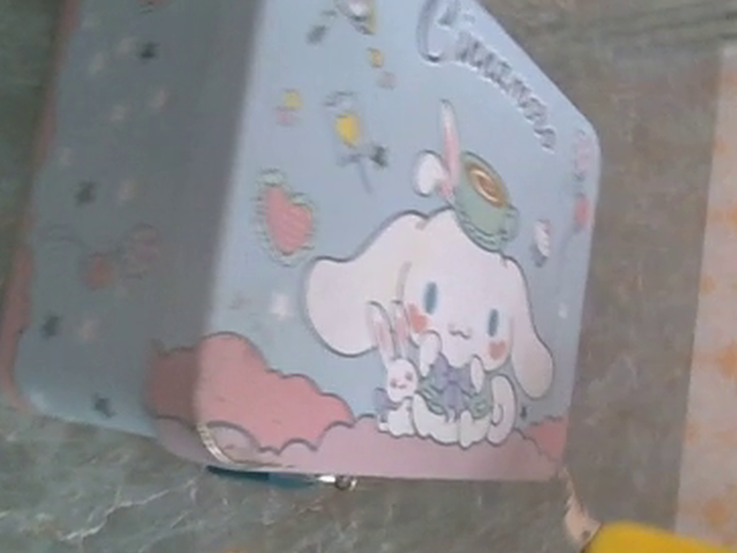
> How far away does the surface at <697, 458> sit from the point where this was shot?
That's 72.1 centimetres.
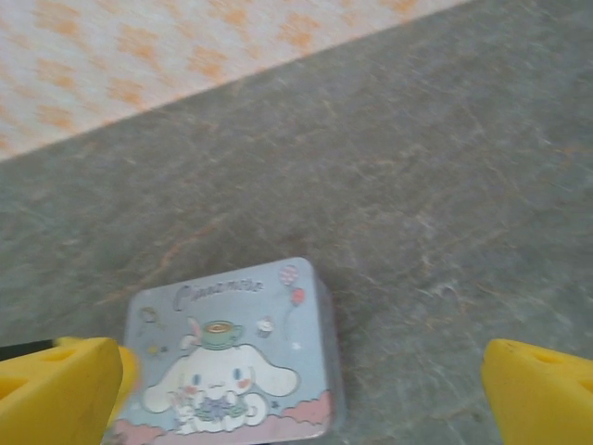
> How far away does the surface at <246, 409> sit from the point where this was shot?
That's 25.6 centimetres.
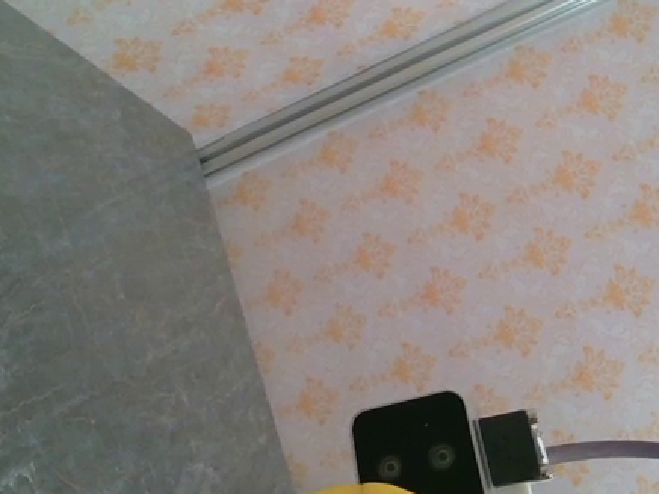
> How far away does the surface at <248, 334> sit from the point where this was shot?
That's 67.9 centimetres.
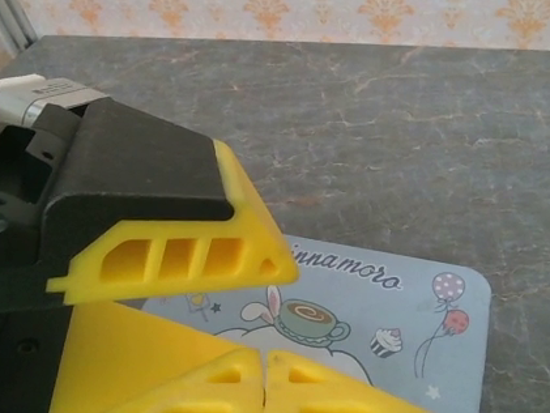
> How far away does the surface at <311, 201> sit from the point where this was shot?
That's 42.0 centimetres.
